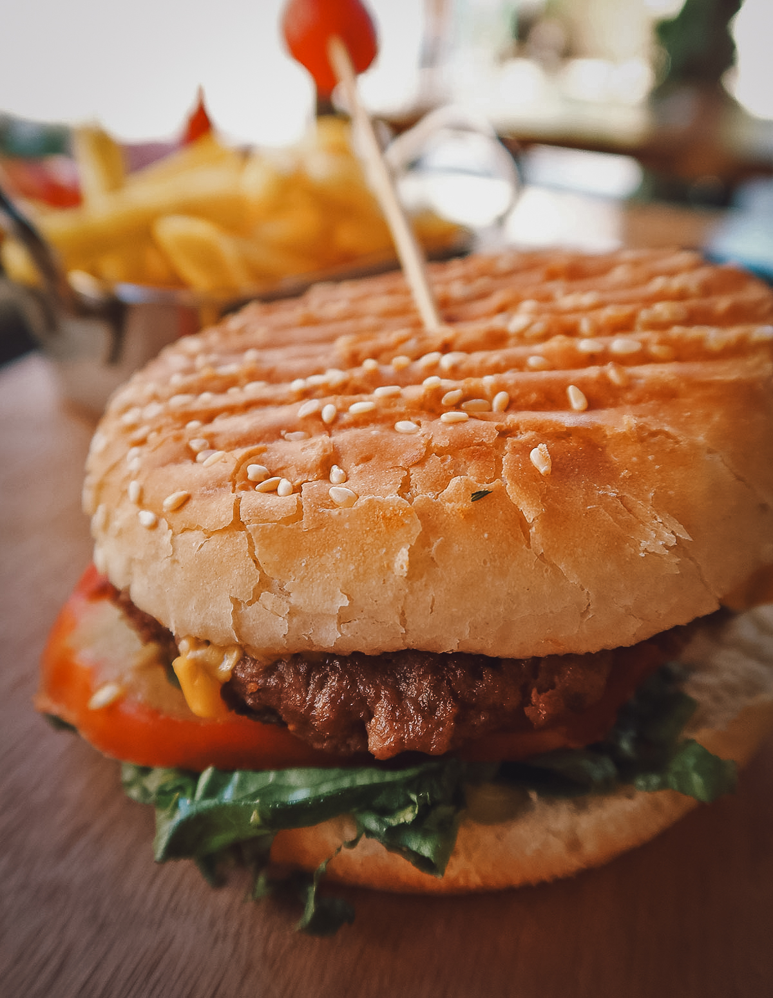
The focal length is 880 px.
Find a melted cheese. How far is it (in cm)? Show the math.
Position in the image: (205, 675)
Endpoints: (204, 640), (206, 716)
Size in the image = sqrt((206 - 204)**2 + (716 - 640)**2) = 76 px
Real size ~ 1.1 cm
Distance from the camera = focal length * real size / size in the image = 880 * 1.1 / 76 = 12.7 cm
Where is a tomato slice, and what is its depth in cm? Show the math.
Position in the image: (250, 734)
Endpoints: (35, 700), (600, 734)
Size in the image = sqrt((600 - 35)**2 + (734 - 700)**2) = 566 px
Real size ~ 8.7 cm
Distance from the camera = focal length * real size / size in the image = 880 * 8.7 / 566 = 13.5 cm
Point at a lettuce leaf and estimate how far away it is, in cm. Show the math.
Position in the image: (411, 798)
Endpoints: (157, 843), (731, 763)
Size in the image = sqrt((731 - 157)**2 + (843 - 763)**2) = 580 px
Real size ~ 8.5 cm
Distance from the camera = focal length * real size / size in the image = 880 * 8.5 / 580 = 12.9 cm
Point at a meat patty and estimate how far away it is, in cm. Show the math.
Position in the image: (413, 689)
Endpoints: (129, 622), (672, 654)
Size in the image = sqrt((672 - 129)**2 + (654 - 622)**2) = 544 px
Real size ~ 7.7 cm
Distance from the camera = focal length * real size / size in the image = 880 * 7.7 / 544 = 12.5 cm
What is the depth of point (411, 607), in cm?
11.5
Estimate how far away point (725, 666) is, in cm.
15.0
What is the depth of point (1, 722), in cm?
16.5
